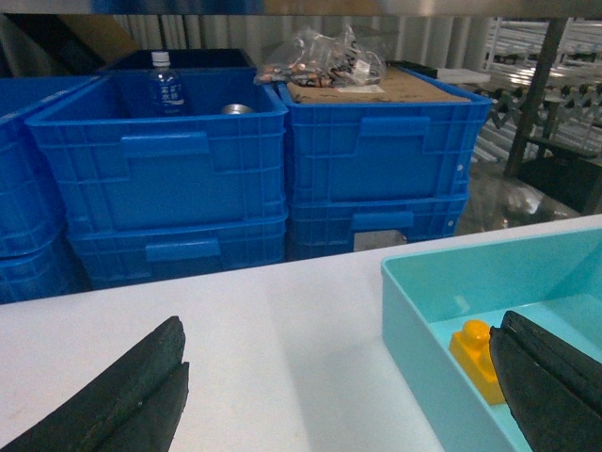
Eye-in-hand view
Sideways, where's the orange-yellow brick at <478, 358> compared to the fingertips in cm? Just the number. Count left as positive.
-15
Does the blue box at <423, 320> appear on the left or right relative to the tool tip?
right
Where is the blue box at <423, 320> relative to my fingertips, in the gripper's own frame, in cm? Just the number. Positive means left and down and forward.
-8, 15, 15
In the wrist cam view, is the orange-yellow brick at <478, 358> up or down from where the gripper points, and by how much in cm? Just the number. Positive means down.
20
